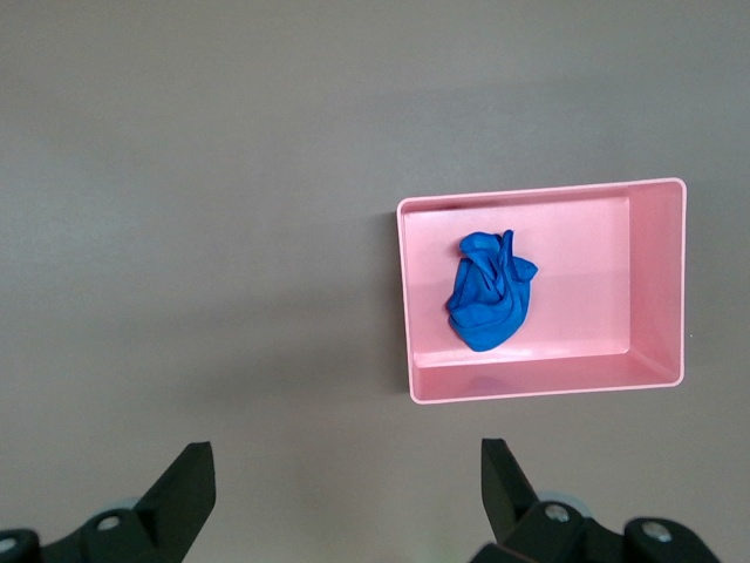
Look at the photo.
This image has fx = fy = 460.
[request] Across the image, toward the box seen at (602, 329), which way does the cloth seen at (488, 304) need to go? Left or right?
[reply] right
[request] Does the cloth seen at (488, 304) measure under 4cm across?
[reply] no
